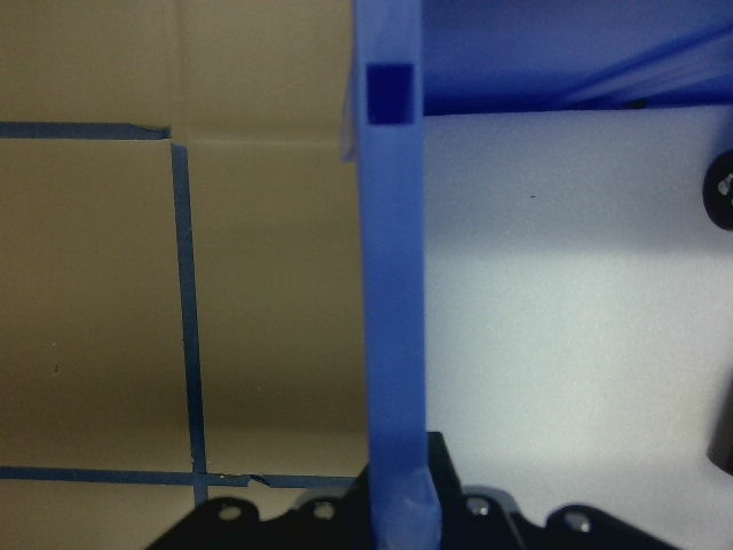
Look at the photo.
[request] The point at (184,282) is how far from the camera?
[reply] 34.8cm.
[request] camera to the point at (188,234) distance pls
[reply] 34.2cm.
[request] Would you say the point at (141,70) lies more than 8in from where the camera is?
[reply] Yes.
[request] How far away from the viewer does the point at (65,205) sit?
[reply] 34.1cm.
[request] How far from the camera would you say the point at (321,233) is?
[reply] 33.9cm.
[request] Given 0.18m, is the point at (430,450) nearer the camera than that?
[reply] Yes.
